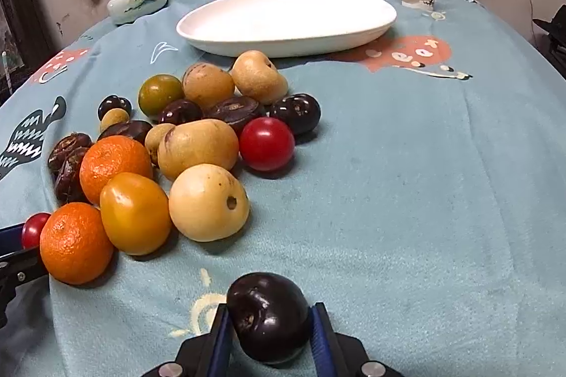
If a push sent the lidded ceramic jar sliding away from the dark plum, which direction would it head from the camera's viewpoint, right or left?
left
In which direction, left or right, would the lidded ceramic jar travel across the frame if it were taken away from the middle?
left
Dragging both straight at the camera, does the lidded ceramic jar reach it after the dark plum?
yes
